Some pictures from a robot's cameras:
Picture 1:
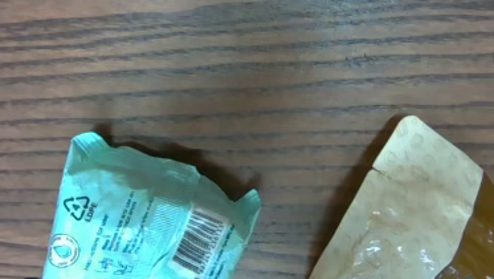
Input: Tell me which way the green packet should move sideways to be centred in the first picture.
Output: right
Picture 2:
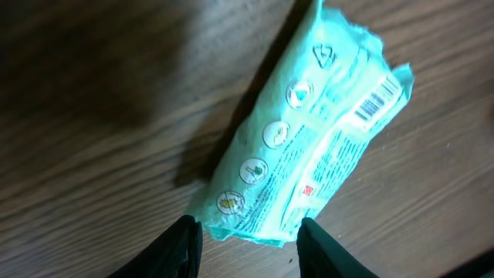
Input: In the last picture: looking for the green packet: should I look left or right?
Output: right
